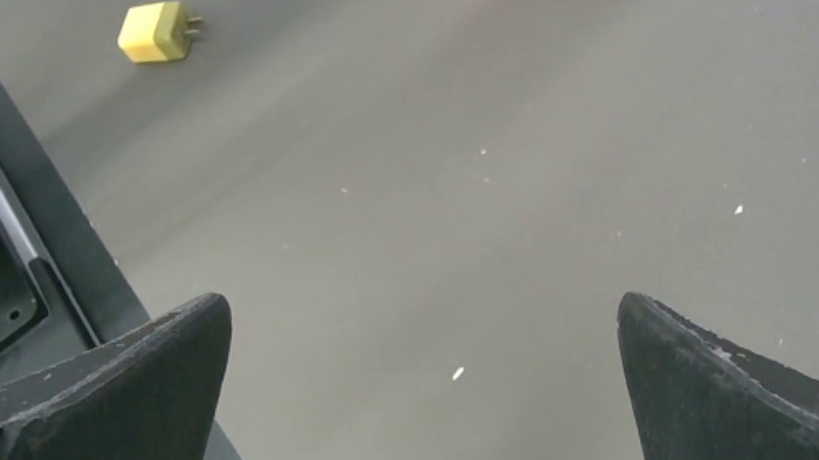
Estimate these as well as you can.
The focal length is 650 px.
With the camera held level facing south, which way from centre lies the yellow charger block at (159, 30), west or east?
east
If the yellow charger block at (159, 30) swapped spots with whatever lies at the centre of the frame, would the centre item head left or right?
left
